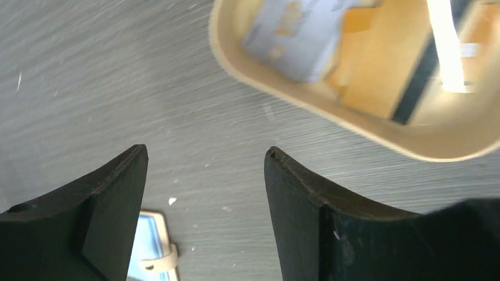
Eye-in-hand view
### If someone meant to list the whitish credit card @ (306, 13) and the orange-yellow credit card @ (395, 62) from right to left but mistakenly went left to right, which would they name first, the orange-yellow credit card @ (395, 62) or the whitish credit card @ (306, 13)?
the whitish credit card

### If the photo is cropped starting at the lower edge, would the whitish credit card @ (306, 13) be removed before the orange-yellow credit card @ (395, 62)?
no

